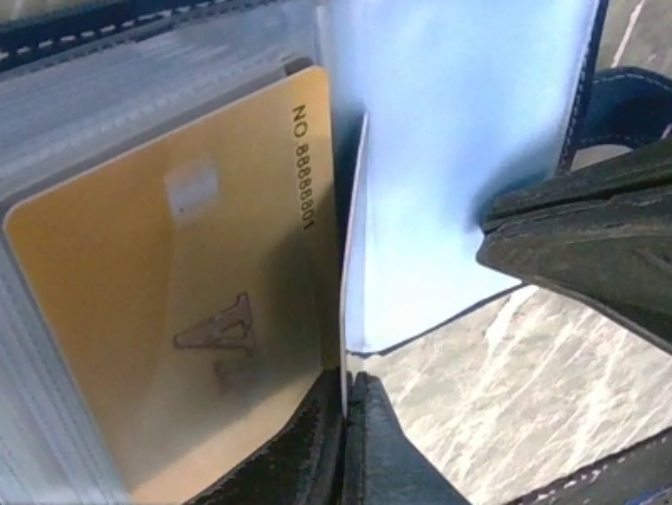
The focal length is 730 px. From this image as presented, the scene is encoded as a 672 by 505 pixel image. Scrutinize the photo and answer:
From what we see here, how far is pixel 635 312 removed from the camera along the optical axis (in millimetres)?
168

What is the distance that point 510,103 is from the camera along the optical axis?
0.156 m

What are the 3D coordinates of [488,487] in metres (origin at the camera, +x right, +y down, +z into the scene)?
(0.064, 0.098, 0.292)

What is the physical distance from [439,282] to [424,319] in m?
0.013

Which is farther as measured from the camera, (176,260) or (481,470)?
(481,470)

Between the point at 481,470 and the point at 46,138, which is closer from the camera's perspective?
the point at 46,138

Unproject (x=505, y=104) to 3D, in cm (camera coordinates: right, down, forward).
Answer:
(3.7, -3.2, 15.6)

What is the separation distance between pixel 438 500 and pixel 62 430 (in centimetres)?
6.5

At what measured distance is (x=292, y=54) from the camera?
0.382 feet

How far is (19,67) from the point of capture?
0.345 ft

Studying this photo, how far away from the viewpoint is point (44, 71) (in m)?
0.106

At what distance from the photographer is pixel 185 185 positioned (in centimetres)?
10.7

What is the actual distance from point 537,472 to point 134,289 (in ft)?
0.830

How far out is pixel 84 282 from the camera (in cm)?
10.3

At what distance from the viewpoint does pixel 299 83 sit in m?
0.112

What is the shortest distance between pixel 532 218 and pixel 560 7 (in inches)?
1.76

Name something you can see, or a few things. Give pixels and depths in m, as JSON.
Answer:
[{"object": "gold card", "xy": [178, 297], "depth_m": 0.115}]

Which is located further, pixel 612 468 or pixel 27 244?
pixel 612 468
